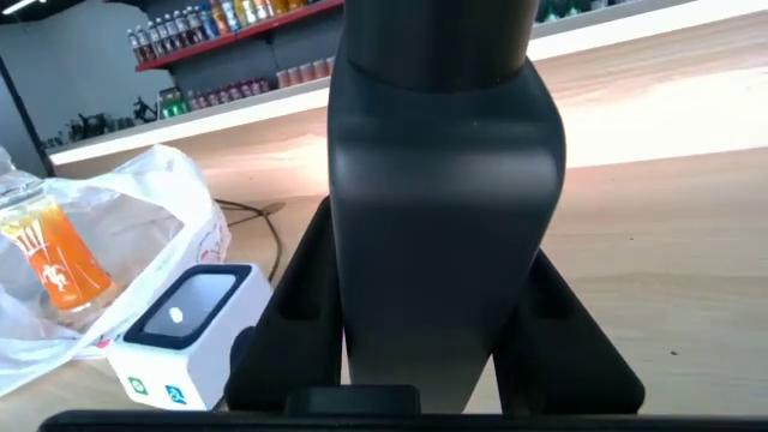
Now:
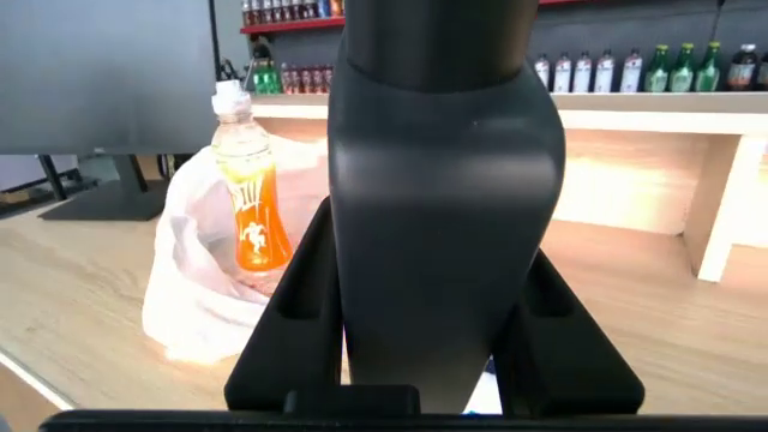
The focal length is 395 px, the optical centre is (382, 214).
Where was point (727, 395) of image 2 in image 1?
hidden
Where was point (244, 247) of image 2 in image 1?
[50, 287]
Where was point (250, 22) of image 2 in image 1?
[143, 58]
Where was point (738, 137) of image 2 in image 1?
hidden
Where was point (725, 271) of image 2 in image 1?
hidden
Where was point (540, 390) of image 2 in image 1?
on the gripper
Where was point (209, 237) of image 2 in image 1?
[20, 287]
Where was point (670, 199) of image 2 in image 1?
hidden
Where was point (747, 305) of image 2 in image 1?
hidden
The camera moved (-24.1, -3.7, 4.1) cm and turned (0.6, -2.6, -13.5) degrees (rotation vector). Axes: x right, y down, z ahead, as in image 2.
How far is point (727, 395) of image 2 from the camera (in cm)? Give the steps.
In image 1: hidden, so can't triangulate
Depth by eye ≈ 29.8 cm
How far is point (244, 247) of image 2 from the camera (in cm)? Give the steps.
In image 1: (50, 287)
Lens distortion: small
Corrected for the turn = (50, 287) rotated by (-0.6, 2.6, 13.5) degrees = (71, 214)
Disparity in x = 71 - 244 = -173 px
Pixels from centre = 71 - 382 = -311 px
Depth = (focal length * move right - pixels from centre * move ahead) / disparity = (395 * (-24.1) - (-311) * 4.1) / (-173) = (-9519.5 - (-1275.1)) / (-173) = -8244.4 / (-173) = 47.7 cm
